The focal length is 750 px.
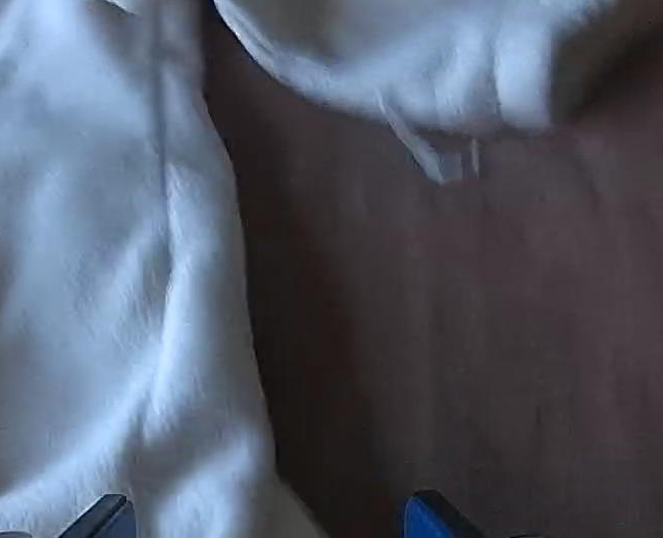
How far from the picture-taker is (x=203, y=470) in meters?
0.15

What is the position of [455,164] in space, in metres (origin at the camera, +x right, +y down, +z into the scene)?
(0.035, -0.030, 0.213)

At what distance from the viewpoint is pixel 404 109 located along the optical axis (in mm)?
221

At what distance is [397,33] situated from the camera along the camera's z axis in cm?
22.9

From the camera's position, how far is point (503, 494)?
0.529ft

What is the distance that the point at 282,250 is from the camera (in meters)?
0.21

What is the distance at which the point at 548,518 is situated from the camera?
15.6 cm

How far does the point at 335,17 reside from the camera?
23.6 centimetres

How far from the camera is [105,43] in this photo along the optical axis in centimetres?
25.0

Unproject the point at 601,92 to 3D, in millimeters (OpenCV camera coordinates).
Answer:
(81, -54, 217)

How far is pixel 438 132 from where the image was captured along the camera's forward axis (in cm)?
22.1

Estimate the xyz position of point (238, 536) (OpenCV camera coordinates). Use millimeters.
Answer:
(-18, 52, 143)
